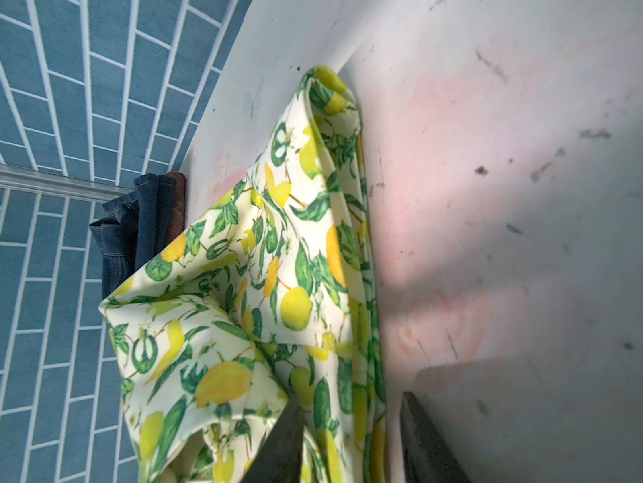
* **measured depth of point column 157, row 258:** 7.8 in
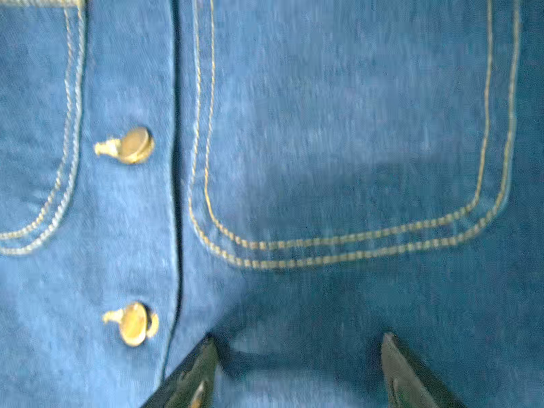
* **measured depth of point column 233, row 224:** 3.8 in
